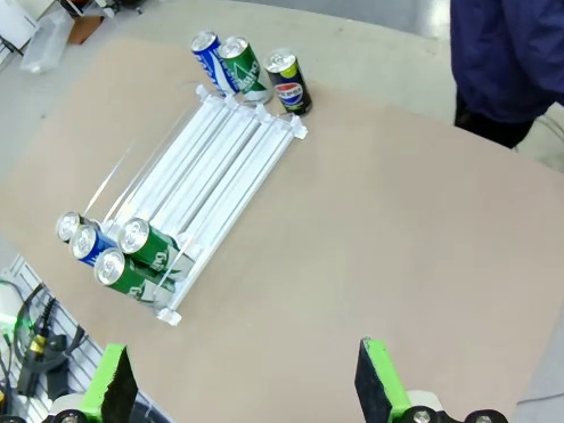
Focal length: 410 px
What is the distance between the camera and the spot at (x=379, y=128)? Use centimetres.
63.8 cm.
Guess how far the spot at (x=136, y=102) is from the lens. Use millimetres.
858 mm.
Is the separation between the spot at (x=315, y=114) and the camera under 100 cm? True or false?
True.
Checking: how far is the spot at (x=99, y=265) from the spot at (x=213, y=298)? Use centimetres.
17.7 cm.
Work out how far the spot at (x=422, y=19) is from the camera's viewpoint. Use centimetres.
189.7 cm.
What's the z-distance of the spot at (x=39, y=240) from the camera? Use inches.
30.7 in.
